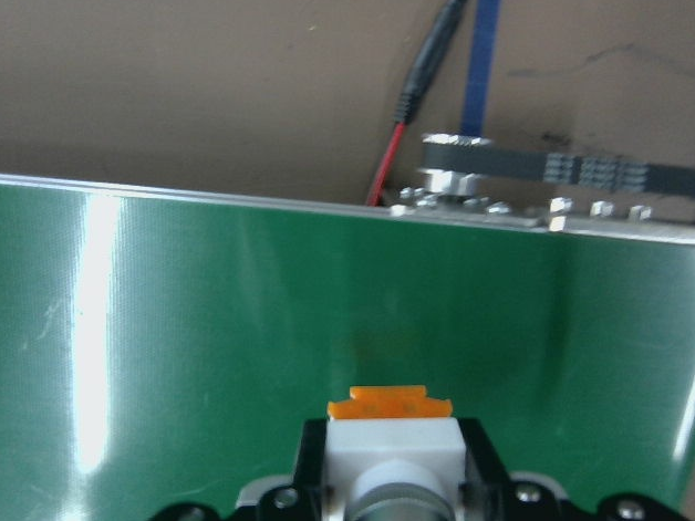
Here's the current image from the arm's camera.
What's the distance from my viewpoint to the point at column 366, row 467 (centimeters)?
Around 13.7 centimeters.
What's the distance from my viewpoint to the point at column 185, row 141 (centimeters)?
Around 22.3 centimeters.
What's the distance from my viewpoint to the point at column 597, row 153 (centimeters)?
Around 22.9 centimeters.
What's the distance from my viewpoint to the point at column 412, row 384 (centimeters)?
Around 17.8 centimeters.
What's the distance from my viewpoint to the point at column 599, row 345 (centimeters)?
Around 17.6 centimeters.
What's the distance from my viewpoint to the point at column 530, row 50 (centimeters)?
Around 21.8 centimeters.
